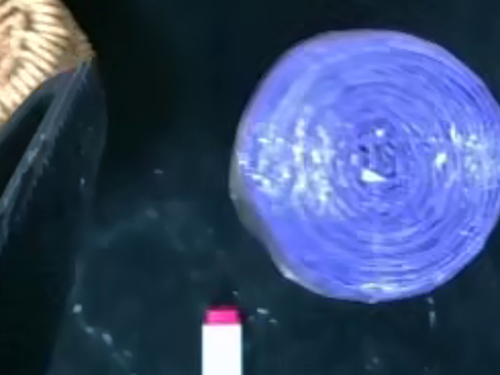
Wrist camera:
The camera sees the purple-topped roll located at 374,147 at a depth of 0.149 metres.
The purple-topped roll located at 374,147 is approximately 0.062 metres in width.
